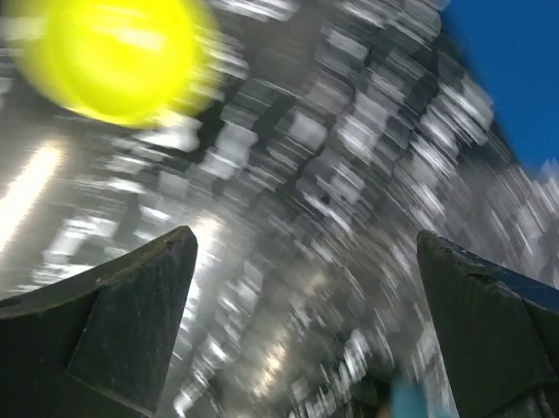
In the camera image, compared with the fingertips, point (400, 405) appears lower.
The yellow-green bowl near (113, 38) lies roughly 23.6 centimetres from the fingertips.
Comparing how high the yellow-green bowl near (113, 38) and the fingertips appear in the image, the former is higher.
